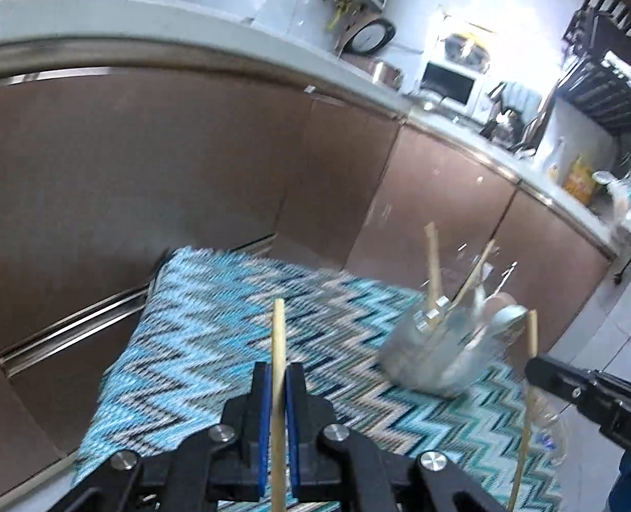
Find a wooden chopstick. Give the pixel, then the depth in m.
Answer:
(277,348), 0.132 m

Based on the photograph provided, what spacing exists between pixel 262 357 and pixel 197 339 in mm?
76

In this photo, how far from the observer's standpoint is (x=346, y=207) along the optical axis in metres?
0.975

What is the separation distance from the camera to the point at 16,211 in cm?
19.7

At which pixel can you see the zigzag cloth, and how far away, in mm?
[207,333], 337 mm

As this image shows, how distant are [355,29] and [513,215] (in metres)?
1.073

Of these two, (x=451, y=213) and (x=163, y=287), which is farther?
(x=451, y=213)

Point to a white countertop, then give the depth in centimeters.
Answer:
(181, 30), 24.8 centimeters

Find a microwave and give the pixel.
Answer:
(449, 84)

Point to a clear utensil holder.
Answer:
(443, 348)

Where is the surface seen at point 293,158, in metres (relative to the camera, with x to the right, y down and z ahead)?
(-0.039, -0.189, 0.588)

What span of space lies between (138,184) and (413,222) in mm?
968

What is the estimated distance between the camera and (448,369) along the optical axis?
343mm

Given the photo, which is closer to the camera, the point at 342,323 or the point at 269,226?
the point at 342,323

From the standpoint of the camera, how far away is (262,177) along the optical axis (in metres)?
0.537

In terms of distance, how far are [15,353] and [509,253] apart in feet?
4.158

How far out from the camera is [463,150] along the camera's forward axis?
0.941m

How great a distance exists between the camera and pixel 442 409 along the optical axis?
0.348 m

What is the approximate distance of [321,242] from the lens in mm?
960

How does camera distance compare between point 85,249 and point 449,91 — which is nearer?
point 85,249

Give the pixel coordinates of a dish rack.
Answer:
(613, 76)

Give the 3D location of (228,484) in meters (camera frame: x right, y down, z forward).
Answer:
(-0.020, 0.055, 0.060)

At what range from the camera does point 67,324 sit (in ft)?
1.012
